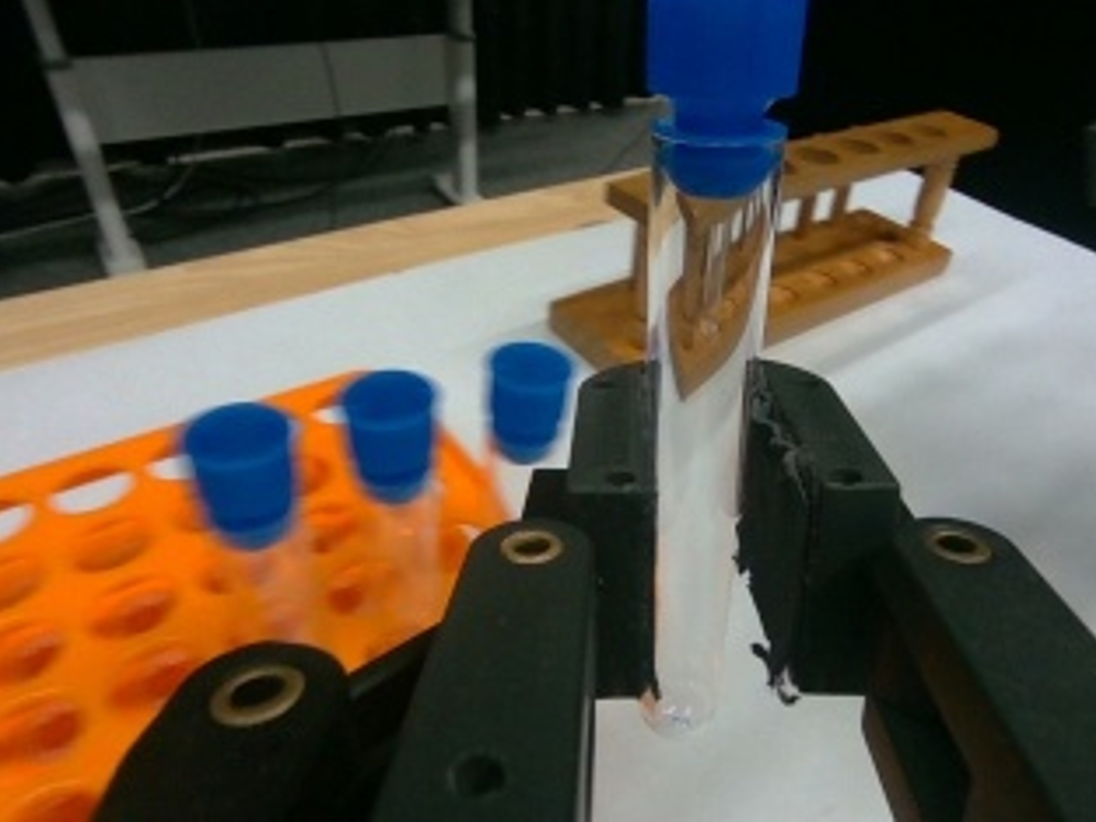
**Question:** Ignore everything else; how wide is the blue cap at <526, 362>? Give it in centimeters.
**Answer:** 1.3 cm.

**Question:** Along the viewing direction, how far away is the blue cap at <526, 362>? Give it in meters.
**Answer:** 0.140 m.

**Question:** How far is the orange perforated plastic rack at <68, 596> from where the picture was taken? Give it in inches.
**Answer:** 6.7 in.

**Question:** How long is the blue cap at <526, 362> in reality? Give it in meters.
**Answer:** 0.022 m.

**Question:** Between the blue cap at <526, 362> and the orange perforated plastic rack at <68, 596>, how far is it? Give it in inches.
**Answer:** 4.8 in.

